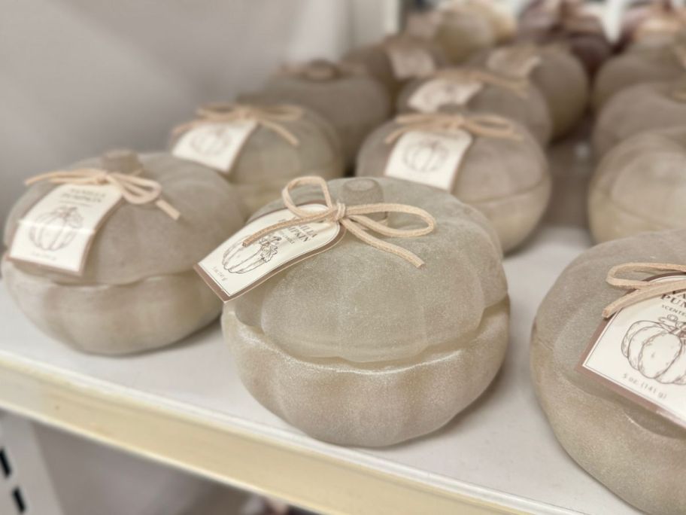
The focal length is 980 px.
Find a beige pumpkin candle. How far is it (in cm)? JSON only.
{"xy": [375, 315], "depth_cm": 34.1}
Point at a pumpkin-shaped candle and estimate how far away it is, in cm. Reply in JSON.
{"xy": [467, 166], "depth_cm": 46.2}
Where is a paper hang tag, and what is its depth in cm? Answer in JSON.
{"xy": [265, 252], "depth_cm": 35.9}
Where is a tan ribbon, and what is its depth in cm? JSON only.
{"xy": [351, 220], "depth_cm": 36.9}
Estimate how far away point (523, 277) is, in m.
0.481
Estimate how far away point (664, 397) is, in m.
0.311
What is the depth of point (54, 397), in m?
0.417
